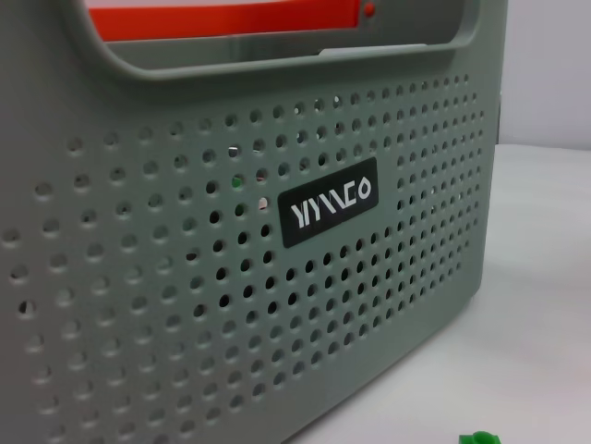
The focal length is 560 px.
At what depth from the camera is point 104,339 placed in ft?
0.559

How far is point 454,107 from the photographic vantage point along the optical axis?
0.917 feet

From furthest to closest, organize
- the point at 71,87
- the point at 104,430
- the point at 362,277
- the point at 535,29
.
the point at 535,29 → the point at 362,277 → the point at 104,430 → the point at 71,87

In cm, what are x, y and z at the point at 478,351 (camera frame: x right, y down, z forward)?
(10.3, 6.8, 30.8)

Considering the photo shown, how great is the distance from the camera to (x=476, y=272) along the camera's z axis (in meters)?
0.340

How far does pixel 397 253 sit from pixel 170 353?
0.403ft

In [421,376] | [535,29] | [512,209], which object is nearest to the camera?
[421,376]

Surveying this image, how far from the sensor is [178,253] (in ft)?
0.592

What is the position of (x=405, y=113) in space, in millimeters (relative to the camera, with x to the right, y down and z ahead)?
(51, -50, 248)

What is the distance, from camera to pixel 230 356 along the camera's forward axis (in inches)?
7.98

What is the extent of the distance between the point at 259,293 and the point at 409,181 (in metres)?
0.101

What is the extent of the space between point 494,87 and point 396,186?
103 millimetres

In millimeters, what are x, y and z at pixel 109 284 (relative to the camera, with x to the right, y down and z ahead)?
(-54, 17, 168)

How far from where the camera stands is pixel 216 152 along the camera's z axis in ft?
0.597

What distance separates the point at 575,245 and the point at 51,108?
41.5 centimetres

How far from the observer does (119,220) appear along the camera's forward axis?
16.5 cm

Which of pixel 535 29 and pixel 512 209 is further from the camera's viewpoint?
pixel 535 29

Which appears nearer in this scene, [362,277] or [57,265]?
[57,265]

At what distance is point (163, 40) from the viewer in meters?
0.429

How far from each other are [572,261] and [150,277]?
348mm

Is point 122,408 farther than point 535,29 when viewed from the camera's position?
No

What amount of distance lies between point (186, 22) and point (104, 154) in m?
0.316

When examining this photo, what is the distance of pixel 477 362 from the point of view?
0.977 ft
